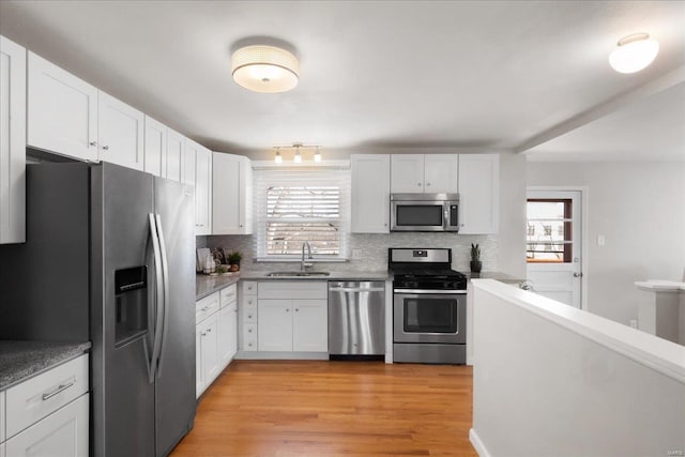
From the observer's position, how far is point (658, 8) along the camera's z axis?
60.3 inches

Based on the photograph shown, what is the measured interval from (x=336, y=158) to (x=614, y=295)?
4.17 metres

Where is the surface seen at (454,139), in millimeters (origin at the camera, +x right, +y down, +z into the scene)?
(1270, -1009, 3916)

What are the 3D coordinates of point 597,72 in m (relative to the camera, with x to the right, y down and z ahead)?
(1.60, -0.98, 2.16)

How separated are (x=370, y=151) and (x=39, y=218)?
3.37m

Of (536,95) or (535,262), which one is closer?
(536,95)

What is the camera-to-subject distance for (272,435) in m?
2.39

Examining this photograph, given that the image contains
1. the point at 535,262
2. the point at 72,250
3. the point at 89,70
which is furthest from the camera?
the point at 535,262

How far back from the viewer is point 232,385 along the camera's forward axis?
3162 millimetres

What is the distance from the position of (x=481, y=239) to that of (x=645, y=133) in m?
1.86

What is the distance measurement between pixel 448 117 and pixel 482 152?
145 centimetres

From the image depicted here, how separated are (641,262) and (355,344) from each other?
4.06 meters

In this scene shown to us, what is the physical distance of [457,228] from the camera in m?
3.99

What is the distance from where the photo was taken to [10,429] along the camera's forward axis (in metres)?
1.22

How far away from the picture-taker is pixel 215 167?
3.88m

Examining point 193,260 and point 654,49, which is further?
point 193,260

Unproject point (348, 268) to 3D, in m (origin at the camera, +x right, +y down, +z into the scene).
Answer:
(0.07, 0.50, 4.37)

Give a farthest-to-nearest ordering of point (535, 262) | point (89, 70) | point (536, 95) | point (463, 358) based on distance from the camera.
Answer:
point (535, 262), point (463, 358), point (536, 95), point (89, 70)

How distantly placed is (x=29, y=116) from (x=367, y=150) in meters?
3.27

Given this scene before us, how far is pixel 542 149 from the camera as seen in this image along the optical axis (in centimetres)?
388

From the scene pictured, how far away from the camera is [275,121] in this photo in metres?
3.20

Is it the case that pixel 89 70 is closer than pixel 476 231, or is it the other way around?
pixel 89 70

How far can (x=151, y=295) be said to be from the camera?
192cm
